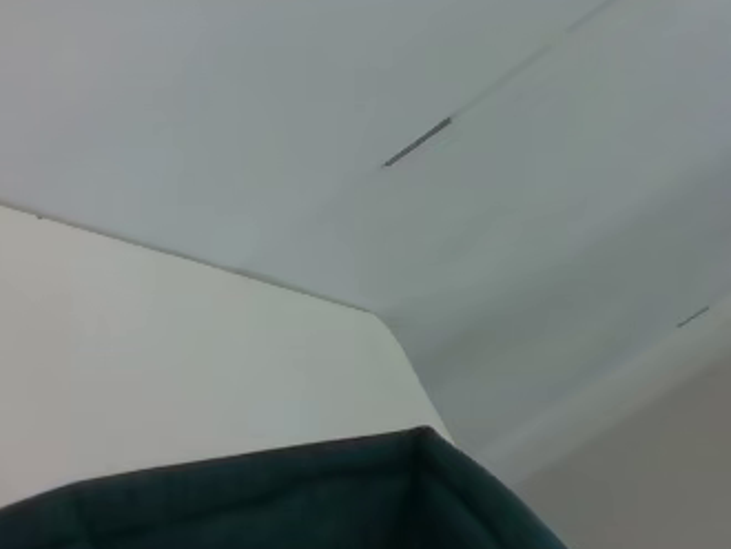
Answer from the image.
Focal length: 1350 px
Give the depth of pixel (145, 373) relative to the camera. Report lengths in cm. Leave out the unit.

58.3

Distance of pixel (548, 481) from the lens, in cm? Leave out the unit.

164.8

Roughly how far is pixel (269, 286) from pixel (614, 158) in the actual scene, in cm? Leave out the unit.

24.0

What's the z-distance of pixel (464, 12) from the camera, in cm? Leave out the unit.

59.4

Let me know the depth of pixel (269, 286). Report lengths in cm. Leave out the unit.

75.8

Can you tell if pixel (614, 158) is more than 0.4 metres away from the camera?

yes

